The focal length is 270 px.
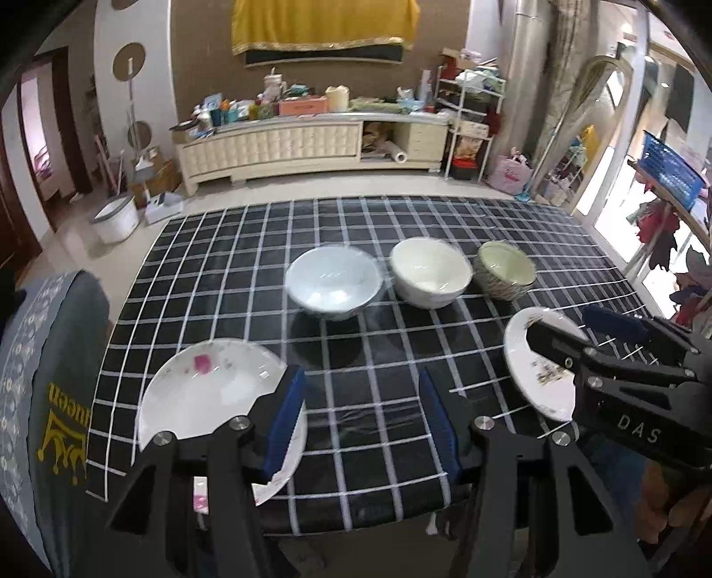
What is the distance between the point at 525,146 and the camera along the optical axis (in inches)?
61.58

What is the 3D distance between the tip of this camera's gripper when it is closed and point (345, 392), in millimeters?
172

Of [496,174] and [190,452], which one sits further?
[496,174]

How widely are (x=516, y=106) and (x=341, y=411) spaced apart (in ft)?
6.775

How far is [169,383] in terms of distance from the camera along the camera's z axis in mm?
240

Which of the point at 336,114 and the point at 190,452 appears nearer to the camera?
the point at 190,452

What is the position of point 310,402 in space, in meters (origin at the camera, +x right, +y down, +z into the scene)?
(-0.053, 0.112, 0.276)

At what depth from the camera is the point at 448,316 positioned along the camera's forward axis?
0.366m

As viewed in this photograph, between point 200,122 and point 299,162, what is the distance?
0.689 m

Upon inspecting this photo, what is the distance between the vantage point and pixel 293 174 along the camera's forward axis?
1.591m

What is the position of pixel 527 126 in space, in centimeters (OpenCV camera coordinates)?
(122.1, -125.0, 141.1)

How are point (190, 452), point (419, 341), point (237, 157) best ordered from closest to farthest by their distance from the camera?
1. point (190, 452)
2. point (419, 341)
3. point (237, 157)

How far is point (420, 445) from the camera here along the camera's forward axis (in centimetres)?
24.8

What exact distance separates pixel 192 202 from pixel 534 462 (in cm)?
181.3

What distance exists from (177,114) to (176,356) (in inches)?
78.24

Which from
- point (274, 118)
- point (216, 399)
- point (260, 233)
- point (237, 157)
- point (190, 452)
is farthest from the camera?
point (237, 157)

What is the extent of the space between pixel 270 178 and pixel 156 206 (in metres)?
0.743

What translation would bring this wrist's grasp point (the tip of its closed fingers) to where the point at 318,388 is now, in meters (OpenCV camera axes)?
(-0.045, 0.065, 0.157)

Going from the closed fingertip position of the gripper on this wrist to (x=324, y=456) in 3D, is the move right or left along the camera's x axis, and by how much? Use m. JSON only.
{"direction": "left", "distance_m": 0.035}

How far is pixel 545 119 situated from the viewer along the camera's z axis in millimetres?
1323

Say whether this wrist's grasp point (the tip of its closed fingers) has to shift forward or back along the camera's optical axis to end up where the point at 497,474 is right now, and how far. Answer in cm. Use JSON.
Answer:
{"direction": "back", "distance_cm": 7.7}

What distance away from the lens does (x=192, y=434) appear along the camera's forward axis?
223mm

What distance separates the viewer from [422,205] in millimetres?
565

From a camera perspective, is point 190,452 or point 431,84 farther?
point 431,84

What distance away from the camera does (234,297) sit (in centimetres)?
36.5

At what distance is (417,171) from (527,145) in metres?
0.933

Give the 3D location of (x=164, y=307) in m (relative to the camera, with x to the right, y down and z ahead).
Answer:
(-0.301, 0.015, 0.341)
